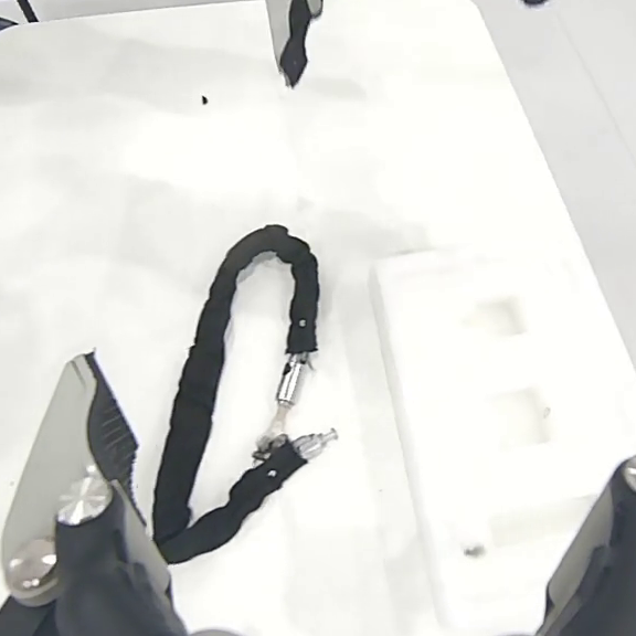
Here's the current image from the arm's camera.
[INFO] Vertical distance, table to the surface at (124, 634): 379 mm.
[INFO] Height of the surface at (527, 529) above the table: 27 mm.
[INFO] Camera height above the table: 455 mm.
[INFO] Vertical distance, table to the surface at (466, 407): 26 mm.
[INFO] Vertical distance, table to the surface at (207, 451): 0 mm.
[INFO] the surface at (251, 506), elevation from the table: 17 mm.
